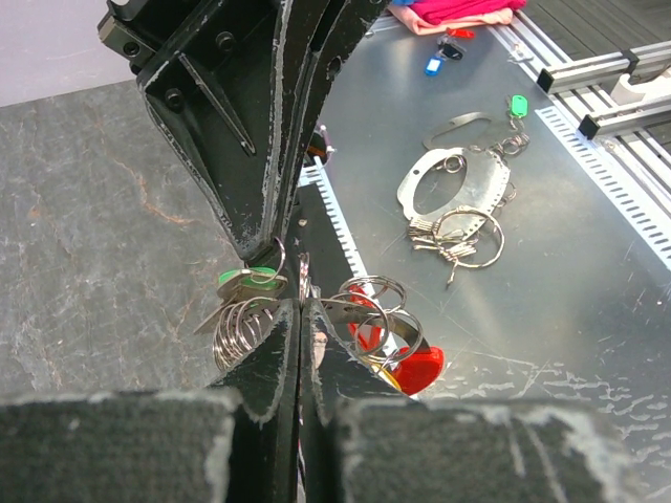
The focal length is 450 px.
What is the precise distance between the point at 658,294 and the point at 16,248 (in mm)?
774

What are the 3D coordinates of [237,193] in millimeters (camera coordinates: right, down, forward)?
(-35, -21, 160)

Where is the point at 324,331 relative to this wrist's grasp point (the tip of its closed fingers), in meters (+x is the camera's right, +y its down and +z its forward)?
(0.009, 0.001, -0.033)

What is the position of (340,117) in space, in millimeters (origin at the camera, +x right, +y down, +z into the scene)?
(6, -203, 692)

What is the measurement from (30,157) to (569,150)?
78.4 centimetres

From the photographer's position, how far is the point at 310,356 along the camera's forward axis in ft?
0.323

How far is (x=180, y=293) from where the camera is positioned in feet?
1.709

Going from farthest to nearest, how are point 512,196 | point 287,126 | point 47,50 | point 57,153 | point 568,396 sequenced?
point 47,50 > point 57,153 > point 512,196 > point 568,396 > point 287,126

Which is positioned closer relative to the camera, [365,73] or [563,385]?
[563,385]

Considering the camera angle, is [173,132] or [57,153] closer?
[173,132]

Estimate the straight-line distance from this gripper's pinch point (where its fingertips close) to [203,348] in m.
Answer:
0.371

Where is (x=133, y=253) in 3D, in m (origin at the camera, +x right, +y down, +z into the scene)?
(-0.253, 0.002, 0.552)

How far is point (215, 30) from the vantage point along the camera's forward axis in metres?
0.162

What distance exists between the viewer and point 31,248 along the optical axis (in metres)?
0.555

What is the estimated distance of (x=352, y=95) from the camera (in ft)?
2.364

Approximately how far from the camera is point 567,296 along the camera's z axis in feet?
1.719

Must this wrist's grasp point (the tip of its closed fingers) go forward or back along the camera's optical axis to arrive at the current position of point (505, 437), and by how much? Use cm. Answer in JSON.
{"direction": "back", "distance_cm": 11.6}

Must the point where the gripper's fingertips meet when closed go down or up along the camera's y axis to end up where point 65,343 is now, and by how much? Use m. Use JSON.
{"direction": "down", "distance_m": 0.084}

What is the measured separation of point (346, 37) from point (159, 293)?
0.426m

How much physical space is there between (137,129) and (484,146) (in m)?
0.519

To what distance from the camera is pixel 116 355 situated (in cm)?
47.8

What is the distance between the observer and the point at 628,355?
48.5 centimetres

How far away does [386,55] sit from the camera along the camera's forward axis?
782 mm

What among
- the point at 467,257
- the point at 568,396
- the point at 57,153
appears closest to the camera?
the point at 568,396

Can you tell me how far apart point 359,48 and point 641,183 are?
48.2cm

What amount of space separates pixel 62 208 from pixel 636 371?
2.333 feet

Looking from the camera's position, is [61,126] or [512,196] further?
[61,126]
